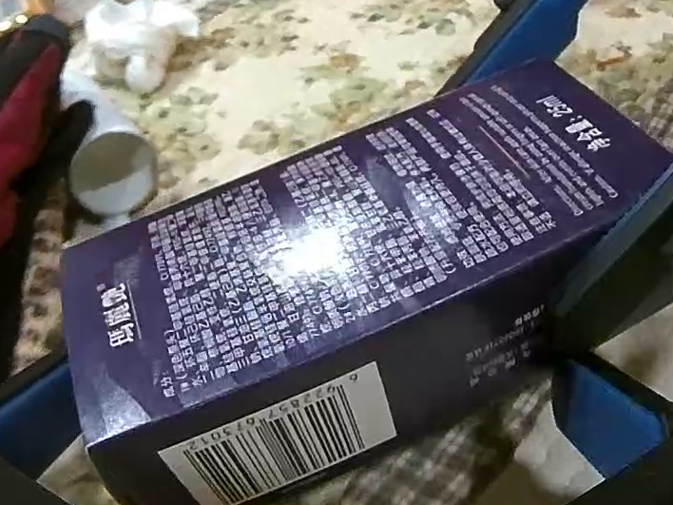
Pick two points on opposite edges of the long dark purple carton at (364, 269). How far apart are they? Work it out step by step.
Real size ≈ 6.2 cm
Opposite edges: (315, 147), (431, 431)
Size in pixels = √((431 − 315)² + (431 − 147)²) = 307 px
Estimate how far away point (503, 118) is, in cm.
14.8
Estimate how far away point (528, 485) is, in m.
0.16
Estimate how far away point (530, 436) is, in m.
0.17
